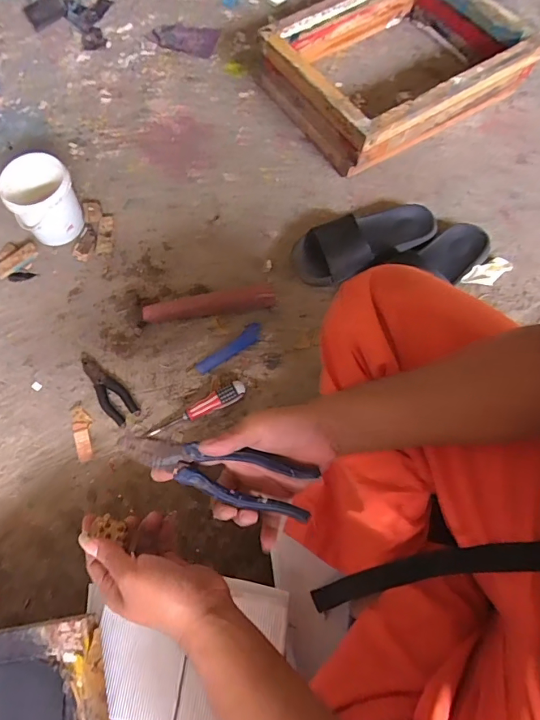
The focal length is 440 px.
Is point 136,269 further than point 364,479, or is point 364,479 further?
point 136,269

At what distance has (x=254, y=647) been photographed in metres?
0.348

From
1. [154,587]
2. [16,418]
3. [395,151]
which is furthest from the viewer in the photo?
[395,151]

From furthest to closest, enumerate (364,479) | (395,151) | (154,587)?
1. (395,151)
2. (364,479)
3. (154,587)

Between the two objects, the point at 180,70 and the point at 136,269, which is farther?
the point at 180,70

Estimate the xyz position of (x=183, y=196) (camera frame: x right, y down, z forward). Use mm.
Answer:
(-178, -327, 871)

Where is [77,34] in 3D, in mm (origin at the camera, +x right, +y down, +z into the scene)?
(-449, -751, 972)

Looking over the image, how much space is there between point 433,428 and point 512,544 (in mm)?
136

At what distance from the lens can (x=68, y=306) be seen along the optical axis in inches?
30.07

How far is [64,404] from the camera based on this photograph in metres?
0.715

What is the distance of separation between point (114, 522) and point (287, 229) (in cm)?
62.6

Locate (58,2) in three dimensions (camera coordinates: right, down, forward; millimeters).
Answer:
(-507, -851, 996)

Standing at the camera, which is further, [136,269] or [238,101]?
[238,101]

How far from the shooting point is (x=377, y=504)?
53.9cm

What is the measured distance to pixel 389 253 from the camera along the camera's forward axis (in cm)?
81.6

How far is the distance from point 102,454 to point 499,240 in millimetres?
782

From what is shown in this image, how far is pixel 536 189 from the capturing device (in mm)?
906

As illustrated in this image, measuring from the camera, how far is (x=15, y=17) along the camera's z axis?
98.5 cm

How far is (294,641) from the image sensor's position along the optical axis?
57.9 centimetres

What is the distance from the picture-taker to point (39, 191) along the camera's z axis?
73.5 centimetres

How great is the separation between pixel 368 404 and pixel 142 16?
1.091m

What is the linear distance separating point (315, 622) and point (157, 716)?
21.3 cm

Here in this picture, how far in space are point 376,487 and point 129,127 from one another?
85.6 centimetres
